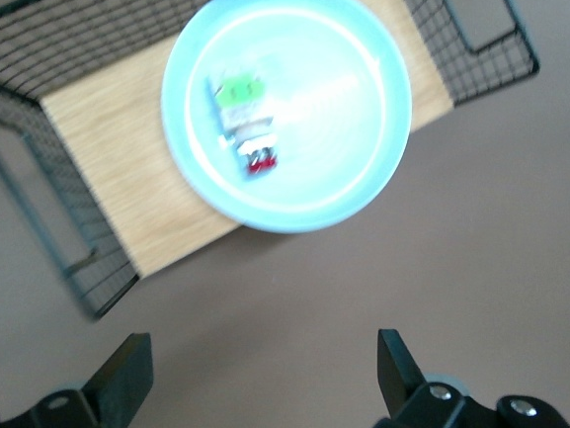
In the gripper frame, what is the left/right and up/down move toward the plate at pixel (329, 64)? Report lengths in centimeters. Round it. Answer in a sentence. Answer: The sideways and vertical offset from the gripper's axis to the plate at pixel (329, 64) is 4 centimeters right and 15 centimeters up.
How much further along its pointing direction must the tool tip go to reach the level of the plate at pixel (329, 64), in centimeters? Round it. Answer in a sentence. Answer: Counting only the direction the gripper points, the plate at pixel (329, 64) is ahead of the jaw tips by 16 centimeters.
